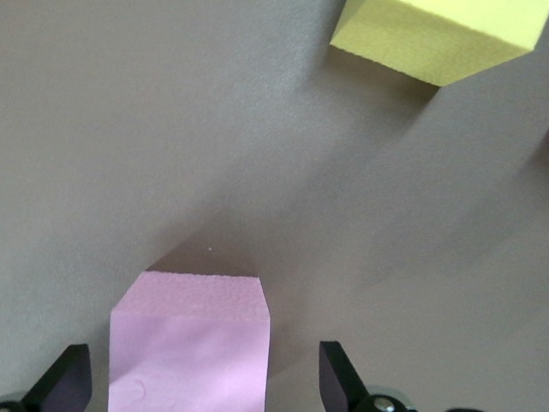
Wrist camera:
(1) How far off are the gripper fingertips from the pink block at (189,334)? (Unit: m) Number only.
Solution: 0.023
